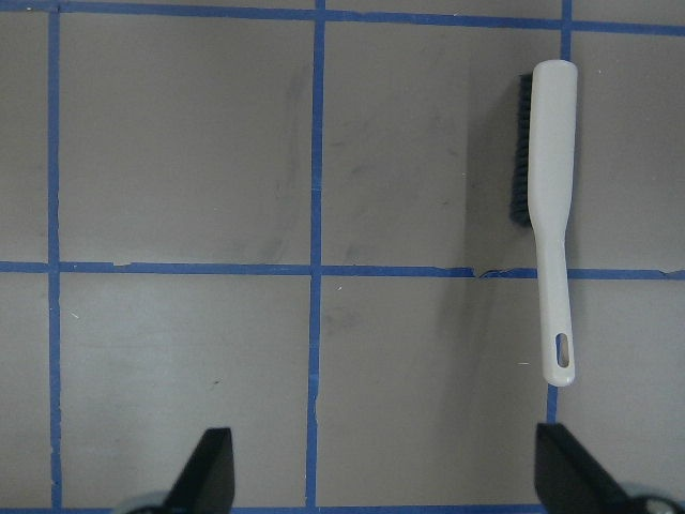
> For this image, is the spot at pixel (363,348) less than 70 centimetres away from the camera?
yes
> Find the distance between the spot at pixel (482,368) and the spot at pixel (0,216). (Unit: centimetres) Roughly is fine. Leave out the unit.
48
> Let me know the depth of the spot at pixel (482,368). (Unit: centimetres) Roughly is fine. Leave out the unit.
49
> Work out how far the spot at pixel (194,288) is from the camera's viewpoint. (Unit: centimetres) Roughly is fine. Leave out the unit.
47
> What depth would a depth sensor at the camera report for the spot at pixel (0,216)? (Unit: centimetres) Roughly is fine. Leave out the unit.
46
